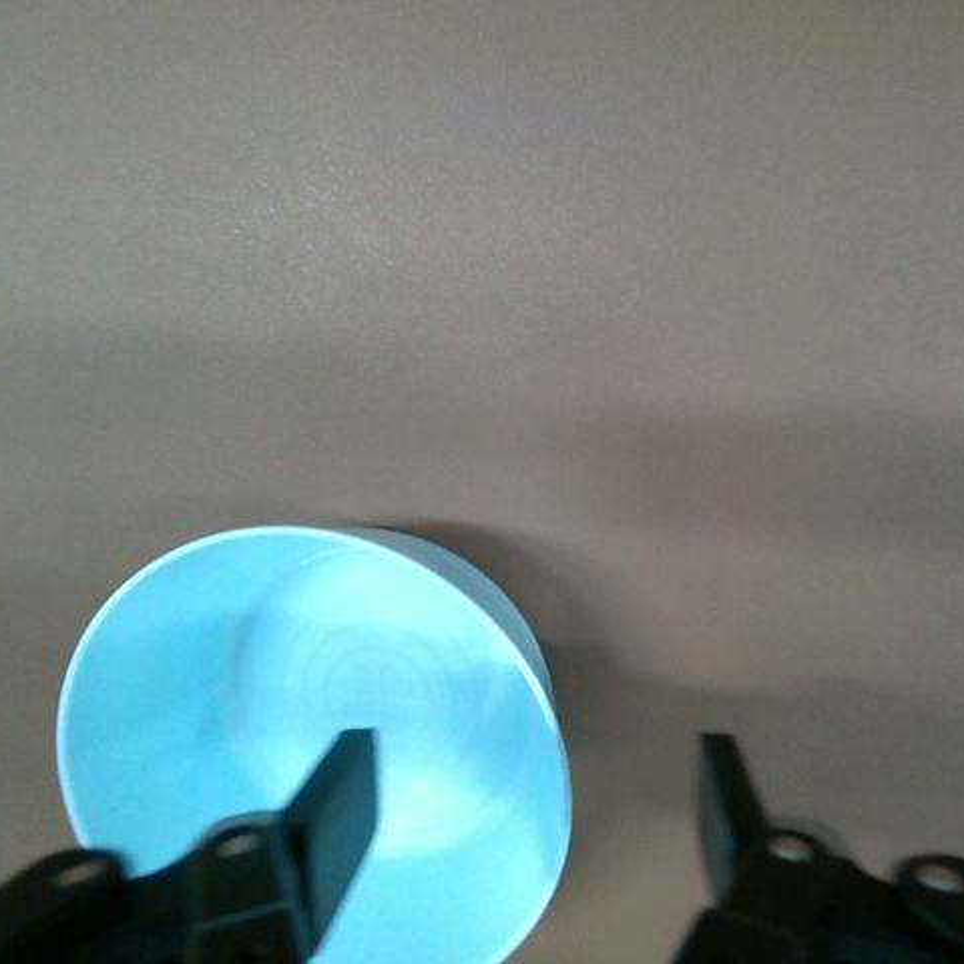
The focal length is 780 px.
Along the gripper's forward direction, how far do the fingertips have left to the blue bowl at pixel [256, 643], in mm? Approx. 47 millimeters.
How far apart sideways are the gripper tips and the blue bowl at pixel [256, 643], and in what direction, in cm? Estimate: 8.0 centimeters to the left.
